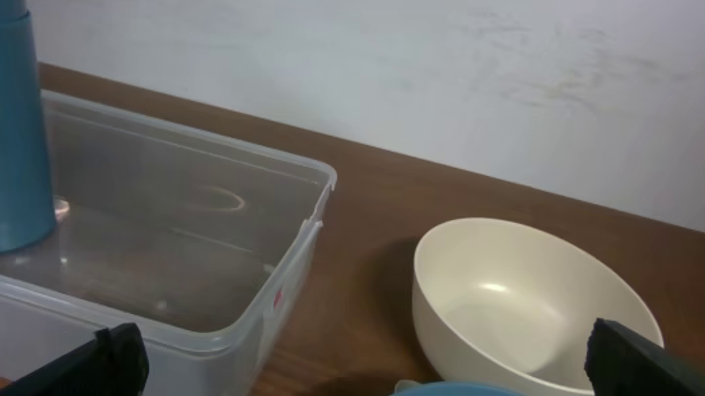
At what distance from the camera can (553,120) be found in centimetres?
56.0

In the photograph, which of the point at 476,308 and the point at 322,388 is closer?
the point at 322,388

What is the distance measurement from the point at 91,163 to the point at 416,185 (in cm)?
35.8

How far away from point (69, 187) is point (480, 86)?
1.558 ft

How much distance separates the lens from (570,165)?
58.2 cm

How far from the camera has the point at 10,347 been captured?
224 mm

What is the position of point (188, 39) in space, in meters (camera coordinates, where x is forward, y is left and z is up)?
(0.630, 0.239, 0.231)

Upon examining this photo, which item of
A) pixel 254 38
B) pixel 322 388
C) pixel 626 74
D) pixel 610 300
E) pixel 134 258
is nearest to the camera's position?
pixel 322 388

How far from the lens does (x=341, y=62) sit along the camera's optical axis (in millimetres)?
592

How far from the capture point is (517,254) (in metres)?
0.376

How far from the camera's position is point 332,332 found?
32.9 centimetres

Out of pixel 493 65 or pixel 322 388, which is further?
pixel 493 65

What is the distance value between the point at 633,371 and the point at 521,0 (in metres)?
0.523

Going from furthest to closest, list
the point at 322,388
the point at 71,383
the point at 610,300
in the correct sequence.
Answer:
the point at 610,300
the point at 322,388
the point at 71,383

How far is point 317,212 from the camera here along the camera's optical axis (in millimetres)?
284

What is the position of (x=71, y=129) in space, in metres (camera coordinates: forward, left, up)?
(0.359, 0.233, 0.057)

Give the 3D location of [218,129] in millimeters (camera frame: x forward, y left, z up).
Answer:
(600, 185, 95)

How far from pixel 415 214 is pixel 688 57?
0.364 m

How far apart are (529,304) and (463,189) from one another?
0.219m

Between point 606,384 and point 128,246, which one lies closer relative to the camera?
point 606,384

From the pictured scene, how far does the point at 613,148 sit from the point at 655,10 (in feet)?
0.551

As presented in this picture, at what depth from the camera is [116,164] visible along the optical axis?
36.7 cm

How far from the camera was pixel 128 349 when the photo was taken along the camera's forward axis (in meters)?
0.089
